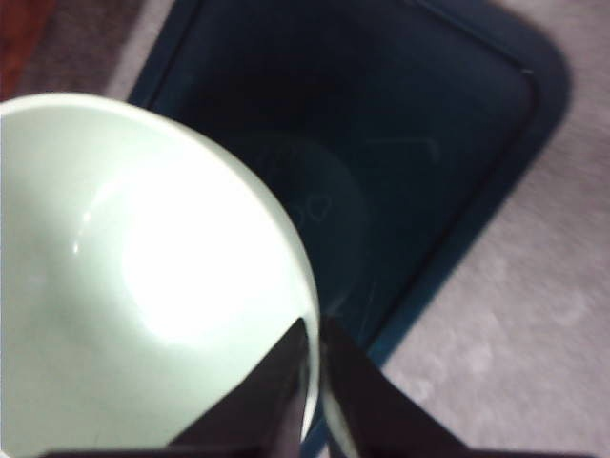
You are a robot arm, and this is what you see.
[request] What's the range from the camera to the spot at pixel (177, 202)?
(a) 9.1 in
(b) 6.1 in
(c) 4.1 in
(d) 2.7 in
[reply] b
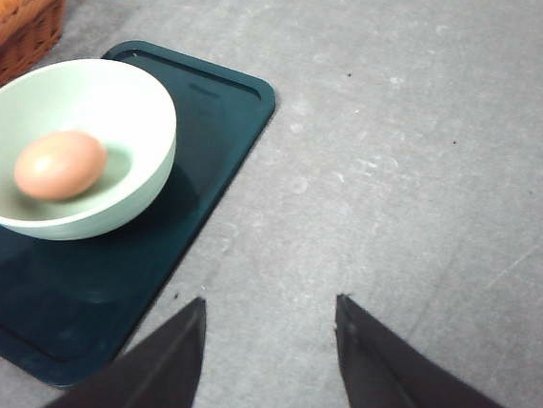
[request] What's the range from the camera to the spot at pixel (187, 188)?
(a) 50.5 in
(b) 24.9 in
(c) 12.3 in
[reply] c
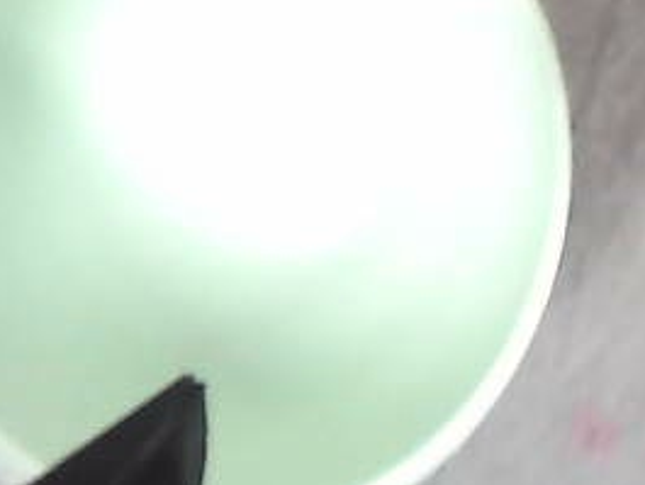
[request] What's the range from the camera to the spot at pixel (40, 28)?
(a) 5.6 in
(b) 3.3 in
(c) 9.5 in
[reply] c
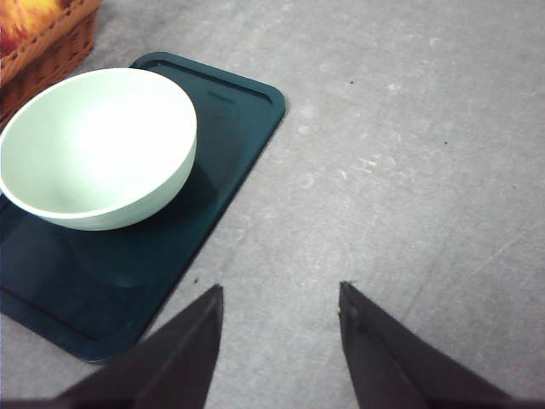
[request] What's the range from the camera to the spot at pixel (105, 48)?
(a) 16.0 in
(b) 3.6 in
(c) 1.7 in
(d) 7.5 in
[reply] a
